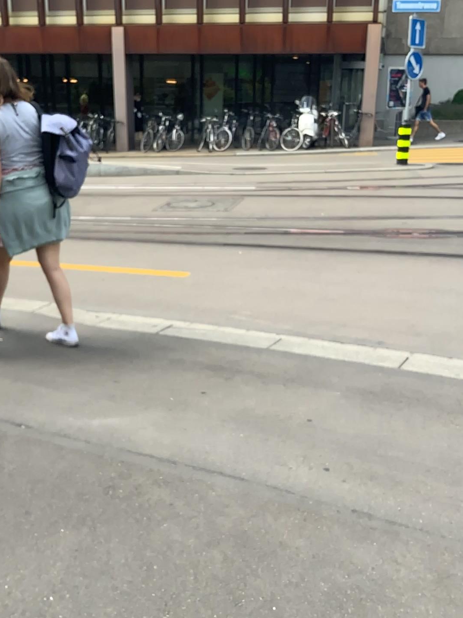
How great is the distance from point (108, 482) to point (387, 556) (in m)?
1.08

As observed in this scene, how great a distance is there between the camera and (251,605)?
2.05 meters

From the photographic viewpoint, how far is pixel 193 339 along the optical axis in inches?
172

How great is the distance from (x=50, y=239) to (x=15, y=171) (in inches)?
17.2

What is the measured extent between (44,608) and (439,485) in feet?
4.96

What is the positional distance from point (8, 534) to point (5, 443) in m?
0.70

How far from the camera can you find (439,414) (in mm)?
3317

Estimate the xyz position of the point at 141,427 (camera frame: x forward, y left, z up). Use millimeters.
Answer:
(3166, 412, -540)

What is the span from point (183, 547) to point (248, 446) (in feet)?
2.45

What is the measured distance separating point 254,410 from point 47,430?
97 cm

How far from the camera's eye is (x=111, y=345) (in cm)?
426

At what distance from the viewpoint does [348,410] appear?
3350mm

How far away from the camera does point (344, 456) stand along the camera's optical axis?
2.91 metres

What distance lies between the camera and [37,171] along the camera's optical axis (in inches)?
159

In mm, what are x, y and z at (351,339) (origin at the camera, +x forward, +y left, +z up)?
(4369, -752, -193)

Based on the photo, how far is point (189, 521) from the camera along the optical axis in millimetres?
2453

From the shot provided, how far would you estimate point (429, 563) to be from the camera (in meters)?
2.22

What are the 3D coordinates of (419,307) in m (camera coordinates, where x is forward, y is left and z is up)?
(4.78, -1.29, 0.01)
